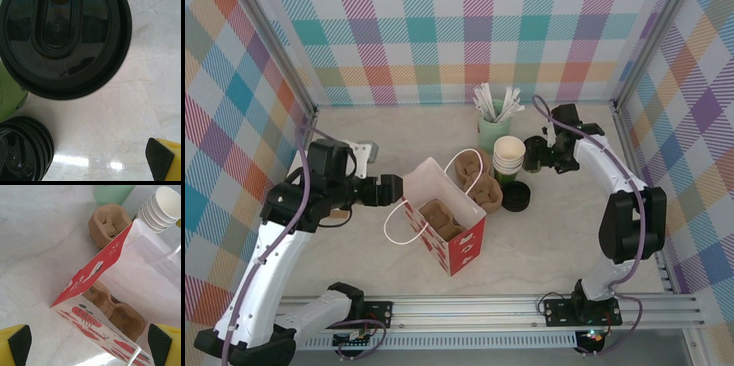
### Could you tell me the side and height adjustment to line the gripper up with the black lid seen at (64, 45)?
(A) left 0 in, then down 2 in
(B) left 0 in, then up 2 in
(B) left 0 in, then up 2 in

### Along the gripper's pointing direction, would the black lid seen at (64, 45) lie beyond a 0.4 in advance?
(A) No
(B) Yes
(B) Yes

